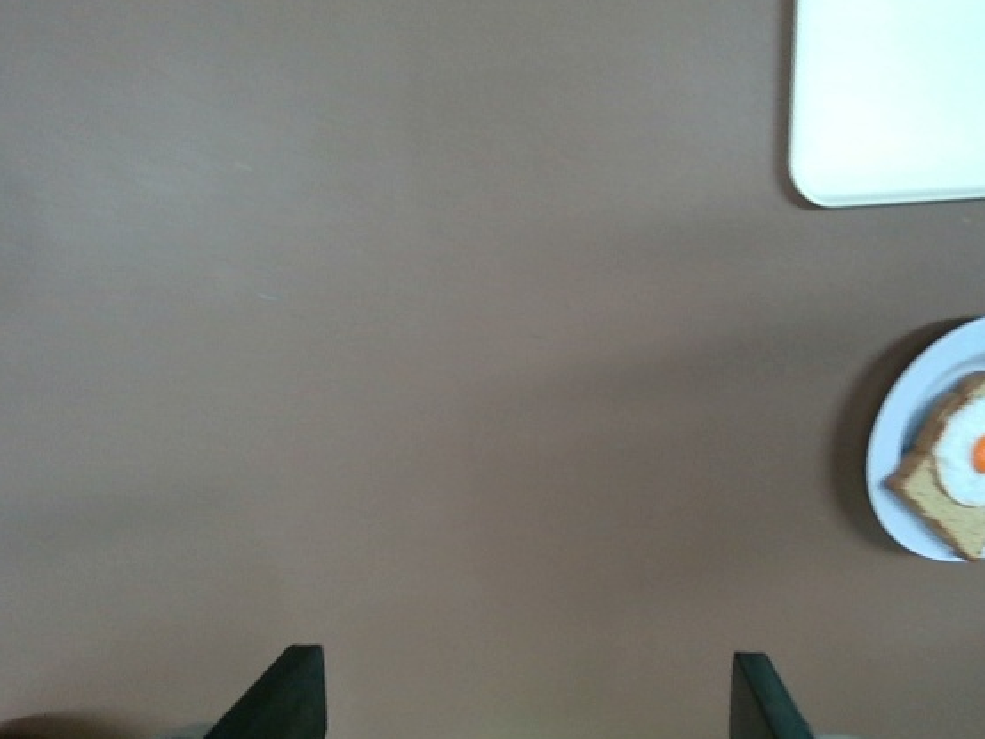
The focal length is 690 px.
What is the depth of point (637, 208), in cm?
50.1
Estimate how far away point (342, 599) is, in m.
0.56
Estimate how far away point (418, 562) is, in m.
0.56
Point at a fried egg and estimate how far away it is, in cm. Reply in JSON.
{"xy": [980, 448], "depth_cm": 55.9}
